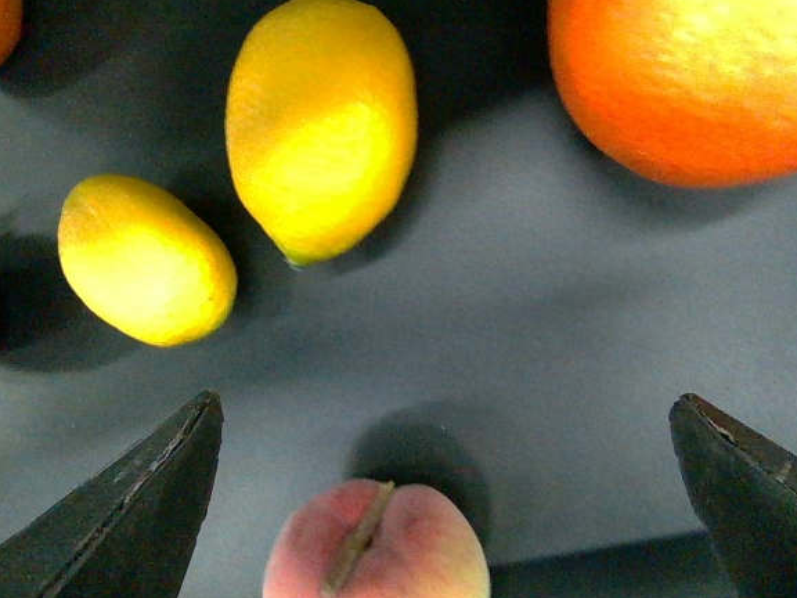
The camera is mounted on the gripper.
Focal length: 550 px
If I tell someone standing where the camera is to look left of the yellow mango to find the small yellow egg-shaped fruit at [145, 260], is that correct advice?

Yes.

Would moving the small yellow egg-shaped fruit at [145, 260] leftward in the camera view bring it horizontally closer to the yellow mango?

No.

